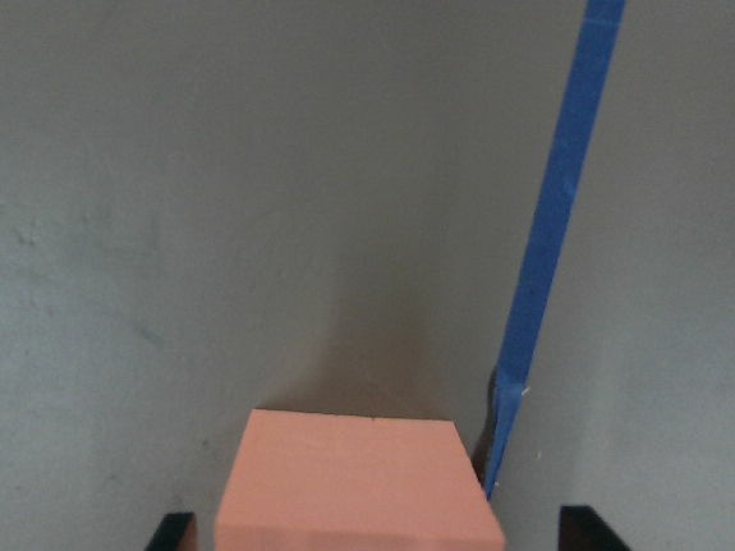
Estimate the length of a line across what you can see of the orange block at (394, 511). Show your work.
Actual size ≈ 6.0 cm
Endpoints: (219, 511), (491, 511)
Size in pixels = 491 − 219 = 272 px
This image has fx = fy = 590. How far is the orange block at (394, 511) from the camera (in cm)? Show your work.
Distance from the camera = focal length × actual size / size in pixels = 590 × 6.0 / 272 = 13.0 cm
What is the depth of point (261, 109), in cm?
16.0
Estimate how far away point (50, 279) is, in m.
0.171
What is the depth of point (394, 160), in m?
0.163
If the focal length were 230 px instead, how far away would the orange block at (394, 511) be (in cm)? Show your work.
Distance from the camera = focal length × actual size / size in pixels = 230 × 6.0 / 272 = 5.1 cm
